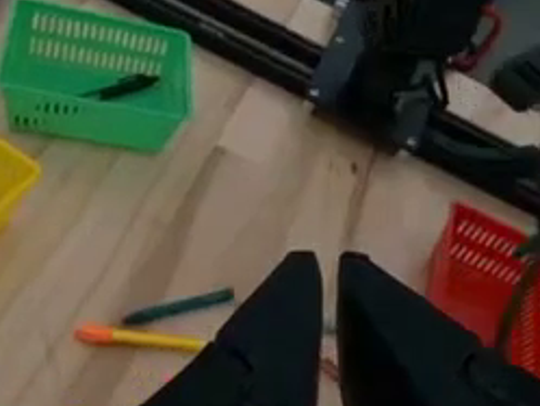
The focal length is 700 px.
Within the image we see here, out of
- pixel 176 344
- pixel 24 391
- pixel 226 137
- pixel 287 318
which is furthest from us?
pixel 226 137

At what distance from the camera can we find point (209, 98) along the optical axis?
669 millimetres

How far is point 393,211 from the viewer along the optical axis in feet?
2.172

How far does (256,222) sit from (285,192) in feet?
0.161

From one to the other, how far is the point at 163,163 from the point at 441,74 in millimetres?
300

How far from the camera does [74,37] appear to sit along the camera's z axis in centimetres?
61.1

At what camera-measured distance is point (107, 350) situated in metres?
0.477

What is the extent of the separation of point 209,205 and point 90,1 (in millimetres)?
266

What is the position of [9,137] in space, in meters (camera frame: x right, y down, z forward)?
(-0.208, -0.052, 0.559)

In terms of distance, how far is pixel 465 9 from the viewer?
1.922ft

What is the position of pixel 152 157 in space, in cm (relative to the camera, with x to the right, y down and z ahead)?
(-10.0, -3.9, 59.9)

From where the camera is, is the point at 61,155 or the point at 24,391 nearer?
the point at 24,391

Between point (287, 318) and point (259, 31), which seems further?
point (259, 31)

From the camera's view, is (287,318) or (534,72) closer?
(287,318)

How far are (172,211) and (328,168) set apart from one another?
17.0cm

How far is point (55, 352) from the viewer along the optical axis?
18.28 inches

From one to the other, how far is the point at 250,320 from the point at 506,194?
0.685 meters

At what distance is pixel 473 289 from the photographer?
62.7 centimetres

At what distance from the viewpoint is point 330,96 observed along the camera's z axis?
692 millimetres

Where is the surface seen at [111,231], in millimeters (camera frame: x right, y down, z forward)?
(-121, 21, 538)

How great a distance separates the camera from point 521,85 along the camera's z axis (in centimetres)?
44.7

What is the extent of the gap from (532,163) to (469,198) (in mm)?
70

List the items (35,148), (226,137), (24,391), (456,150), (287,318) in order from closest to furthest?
(287,318)
(24,391)
(35,148)
(226,137)
(456,150)
